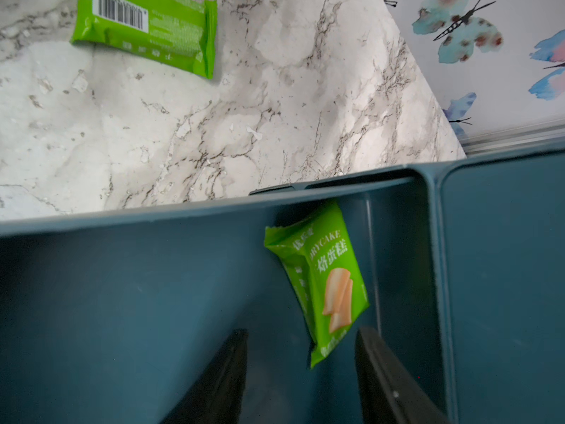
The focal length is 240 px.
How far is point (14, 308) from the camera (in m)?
0.08
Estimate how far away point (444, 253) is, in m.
0.08
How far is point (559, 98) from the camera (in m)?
0.41
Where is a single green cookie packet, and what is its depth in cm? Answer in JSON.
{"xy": [326, 282], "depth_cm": 12.2}
